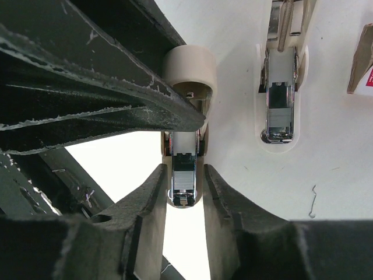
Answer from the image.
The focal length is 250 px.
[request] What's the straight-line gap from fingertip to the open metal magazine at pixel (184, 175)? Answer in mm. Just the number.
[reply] 7
